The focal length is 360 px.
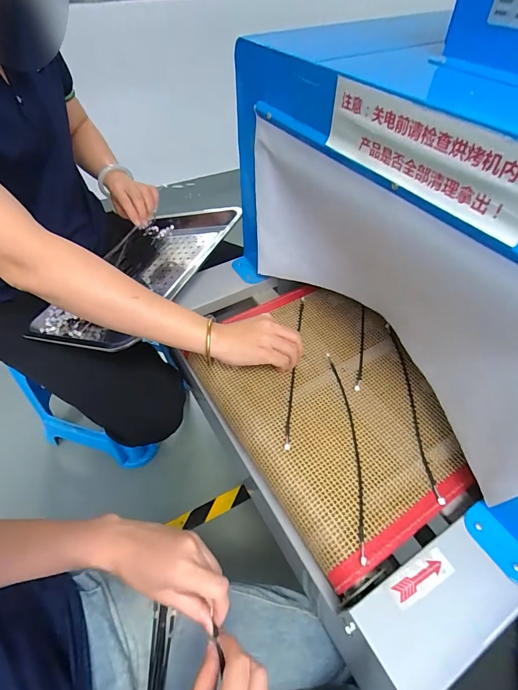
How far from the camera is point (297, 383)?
51.2 cm

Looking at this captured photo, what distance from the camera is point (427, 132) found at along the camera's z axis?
281 mm

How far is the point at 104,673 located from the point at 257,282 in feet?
1.80

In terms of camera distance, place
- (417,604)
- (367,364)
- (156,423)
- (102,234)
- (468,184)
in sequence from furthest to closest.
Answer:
(102,234)
(156,423)
(367,364)
(417,604)
(468,184)

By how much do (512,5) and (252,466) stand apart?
1.720 ft

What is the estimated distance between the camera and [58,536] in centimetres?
33.3

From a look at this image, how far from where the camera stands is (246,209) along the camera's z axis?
0.62 m

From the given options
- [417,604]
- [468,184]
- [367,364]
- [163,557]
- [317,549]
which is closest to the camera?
[468,184]

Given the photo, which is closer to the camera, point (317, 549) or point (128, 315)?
point (317, 549)

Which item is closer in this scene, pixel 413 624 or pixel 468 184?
pixel 468 184

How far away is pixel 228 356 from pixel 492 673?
3.018ft

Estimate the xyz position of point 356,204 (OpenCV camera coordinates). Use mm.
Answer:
(110, -158, 405)

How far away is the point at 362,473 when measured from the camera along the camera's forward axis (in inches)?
17.13

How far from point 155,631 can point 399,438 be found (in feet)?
1.19

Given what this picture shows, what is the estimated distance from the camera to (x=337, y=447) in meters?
0.46

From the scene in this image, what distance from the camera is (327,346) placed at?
55.9 cm

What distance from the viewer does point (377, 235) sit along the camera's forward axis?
427mm

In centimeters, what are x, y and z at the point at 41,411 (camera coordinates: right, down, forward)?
(-60.7, 18.5, 100.3)

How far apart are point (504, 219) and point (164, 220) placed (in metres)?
0.70

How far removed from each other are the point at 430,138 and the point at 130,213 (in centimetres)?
55.9

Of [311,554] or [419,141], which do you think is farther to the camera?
[311,554]

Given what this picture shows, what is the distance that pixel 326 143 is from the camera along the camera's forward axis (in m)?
0.37

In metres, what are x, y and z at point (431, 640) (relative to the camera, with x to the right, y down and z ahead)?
(0.157, 0.269, 0.327)
